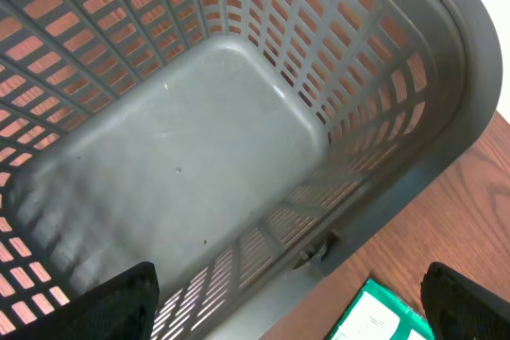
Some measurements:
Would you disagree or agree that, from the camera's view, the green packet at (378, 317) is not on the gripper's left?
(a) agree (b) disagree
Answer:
a
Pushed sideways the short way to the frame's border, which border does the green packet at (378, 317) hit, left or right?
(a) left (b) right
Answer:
b
